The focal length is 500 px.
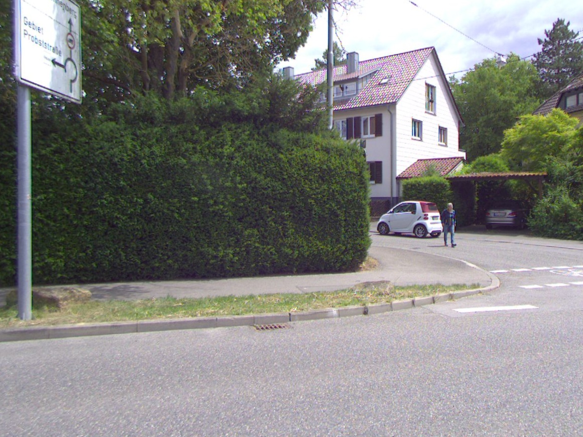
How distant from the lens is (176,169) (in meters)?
10.5

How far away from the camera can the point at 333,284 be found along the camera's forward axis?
31.7 feet

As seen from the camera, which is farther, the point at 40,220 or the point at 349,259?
the point at 349,259

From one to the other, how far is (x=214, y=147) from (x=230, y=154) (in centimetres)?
38

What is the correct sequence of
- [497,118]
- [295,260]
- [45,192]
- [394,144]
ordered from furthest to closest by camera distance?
[497,118]
[394,144]
[295,260]
[45,192]

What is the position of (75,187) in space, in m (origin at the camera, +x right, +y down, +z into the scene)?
(-4.29, -0.60, 10.03)

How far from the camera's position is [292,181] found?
11218mm

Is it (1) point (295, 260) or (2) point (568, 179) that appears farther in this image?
(2) point (568, 179)

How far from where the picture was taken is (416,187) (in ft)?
80.5

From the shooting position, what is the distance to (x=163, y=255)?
10513 millimetres

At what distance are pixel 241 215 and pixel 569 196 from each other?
686 inches

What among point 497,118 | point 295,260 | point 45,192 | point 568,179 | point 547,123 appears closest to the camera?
point 45,192

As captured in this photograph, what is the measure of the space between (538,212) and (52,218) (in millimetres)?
19461

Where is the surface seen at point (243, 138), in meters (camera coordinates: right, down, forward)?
(-1.07, -1.73, 11.08)

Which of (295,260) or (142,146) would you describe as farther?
(295,260)

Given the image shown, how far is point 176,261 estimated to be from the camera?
1065 cm

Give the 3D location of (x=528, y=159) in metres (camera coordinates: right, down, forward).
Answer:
(12.19, -2.90, 25.04)

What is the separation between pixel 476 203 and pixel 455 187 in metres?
6.82

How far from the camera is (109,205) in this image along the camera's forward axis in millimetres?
10206

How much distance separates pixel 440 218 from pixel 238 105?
31.7 feet

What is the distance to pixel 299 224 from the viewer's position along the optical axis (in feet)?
37.2

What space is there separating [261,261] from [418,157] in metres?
23.3

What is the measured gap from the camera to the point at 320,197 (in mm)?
11477
